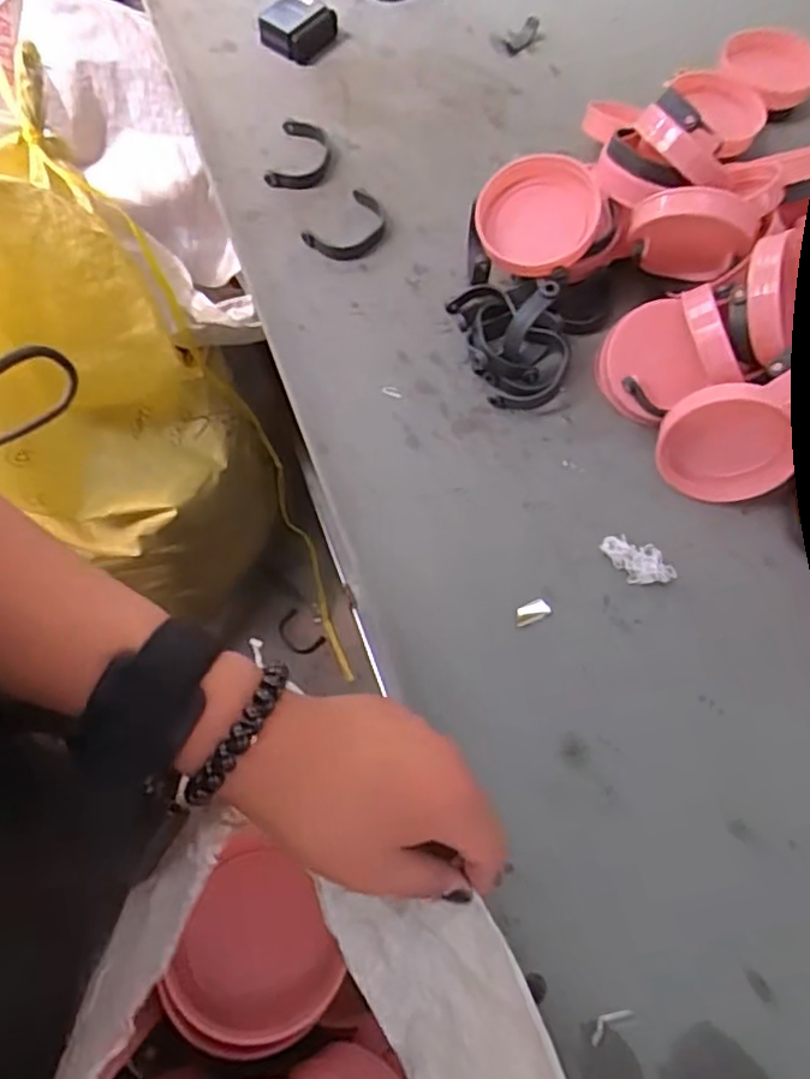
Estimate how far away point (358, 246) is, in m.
0.660
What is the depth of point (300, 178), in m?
0.695
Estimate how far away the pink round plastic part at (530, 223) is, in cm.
59.9
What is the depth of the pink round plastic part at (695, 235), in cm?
56.9
